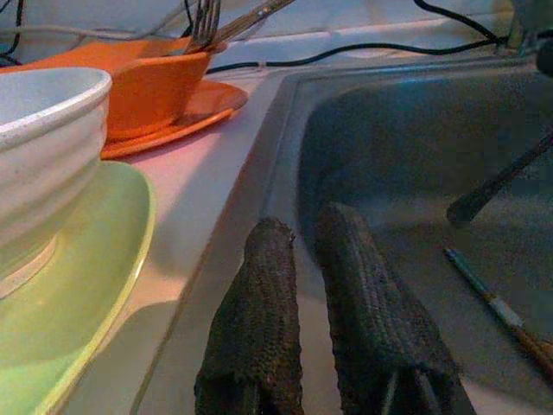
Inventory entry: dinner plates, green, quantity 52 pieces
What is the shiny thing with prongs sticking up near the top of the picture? It's a metal fork.
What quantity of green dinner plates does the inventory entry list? The entry lists 52 pieces.
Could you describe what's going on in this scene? Two dark, textured gripper fingers reach out over the rim of a metal sink. To the left, dishes in white, green and orange sit on a pale surface, with utensils resting in the orange one. Dark cables run along the back, and a couple of slender objects are in the sink on the right.
Depth of pixel (19, 124) from the viewer, in inches? About 3.6 in.
ok so the counter at (215, 172) and pixel (270, 264), which one is further away from the camera in this shot The counter at (215, 172).
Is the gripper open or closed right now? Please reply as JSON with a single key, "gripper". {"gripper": "open"}
